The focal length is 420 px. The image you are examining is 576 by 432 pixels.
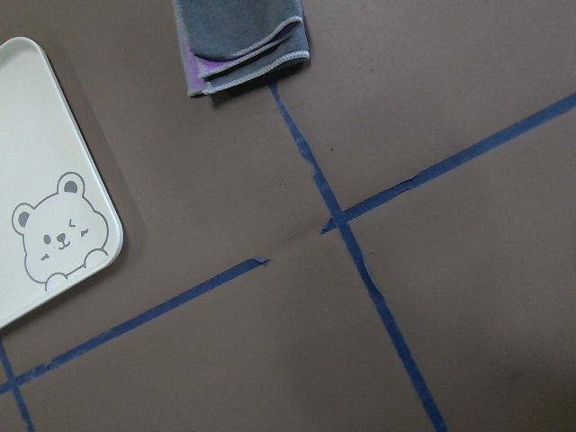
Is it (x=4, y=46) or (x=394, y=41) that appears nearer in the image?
(x=394, y=41)

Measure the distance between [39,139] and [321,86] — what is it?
30.6 centimetres

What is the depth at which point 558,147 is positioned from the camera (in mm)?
317

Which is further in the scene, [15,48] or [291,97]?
[15,48]

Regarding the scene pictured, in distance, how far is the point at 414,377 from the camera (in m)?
0.341

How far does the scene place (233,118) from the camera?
386mm

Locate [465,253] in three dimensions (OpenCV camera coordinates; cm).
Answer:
(14.1, 3.1, 33.3)

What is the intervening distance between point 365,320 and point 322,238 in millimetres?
79

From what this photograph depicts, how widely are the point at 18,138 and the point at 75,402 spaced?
0.941 ft

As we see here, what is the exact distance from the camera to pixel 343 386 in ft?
1.169

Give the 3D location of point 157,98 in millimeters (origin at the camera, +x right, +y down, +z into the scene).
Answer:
(-129, -114, 408)

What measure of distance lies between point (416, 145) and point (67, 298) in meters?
0.374

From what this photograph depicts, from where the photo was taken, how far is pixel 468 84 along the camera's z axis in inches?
13.17

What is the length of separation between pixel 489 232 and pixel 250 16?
0.899 feet

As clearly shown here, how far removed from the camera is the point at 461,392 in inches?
13.07

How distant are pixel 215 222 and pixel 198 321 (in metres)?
0.095

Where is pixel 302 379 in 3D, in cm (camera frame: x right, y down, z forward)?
(1.2, 14.5, 36.6)

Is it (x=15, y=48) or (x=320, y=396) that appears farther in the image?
(x=15, y=48)

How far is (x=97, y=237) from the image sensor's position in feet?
1.379

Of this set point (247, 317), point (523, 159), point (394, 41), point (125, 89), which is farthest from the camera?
point (125, 89)

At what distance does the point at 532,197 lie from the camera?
0.321 m

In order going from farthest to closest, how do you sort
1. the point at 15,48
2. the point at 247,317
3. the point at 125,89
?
the point at 15,48
the point at 125,89
the point at 247,317

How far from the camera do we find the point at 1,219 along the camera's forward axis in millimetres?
454
